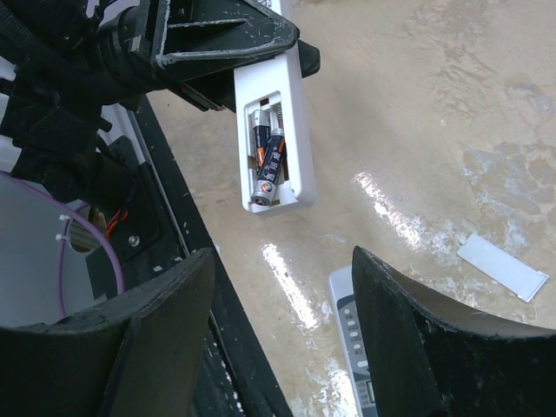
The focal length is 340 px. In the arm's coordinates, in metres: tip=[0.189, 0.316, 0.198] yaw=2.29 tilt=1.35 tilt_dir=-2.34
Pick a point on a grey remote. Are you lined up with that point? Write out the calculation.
Grey remote: at (340, 278)
Where the gripper would land if lowered straight down: (359, 318)
Error right in the image ≈ -0.010 m
Error up in the image ≈ 0.034 m
Image right, in the arm's axes = (cos(yaw), sin(yaw)) = (cos(2.29), sin(2.29)) = (-0.659, 0.752)
Image up, in the arm's axes = (-sin(yaw), cos(yaw)) = (-0.752, -0.659)
Move = error right × image right + error up × image up = -0.010 × (-0.659, 0.752) + 0.034 × (-0.752, -0.659) = (-0.019, -0.030) m
Target = tip + move = (0.189, 0.316) + (-0.019, -0.030) = (0.170, 0.286) m
Distance to move = √((-0.019)² + (-0.030)²) = 0.036 m
Lined up (within 0.02 m)? 0.036 ≥ 0.02, so no
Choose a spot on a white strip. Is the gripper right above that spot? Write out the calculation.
White strip: at (518, 277)
Where the gripper would land if lowered straight down: (359, 318)
Error right in the image ≈ 0.129 m
Error up in the image ≈ 0.023 m
Image right, in the arm's axes = (cos(yaw), sin(yaw)) = (cos(2.29), sin(2.29)) = (-0.659, 0.752)
Image up, in the arm's axes = (-sin(yaw), cos(yaw)) = (-0.752, -0.659)
Move = error right × image right + error up × image up = 0.129 × (-0.659, 0.752) + 0.023 × (-0.752, -0.659) = (-0.102, 0.082) m
Target = tip + move = (0.189, 0.316) + (-0.102, 0.082) = (0.087, 0.398) m
Distance to move = √((-0.102)² + 0.082²) = 0.131 m
Lined up (within 0.02 m)? 0.131 ≥ 0.02, so no
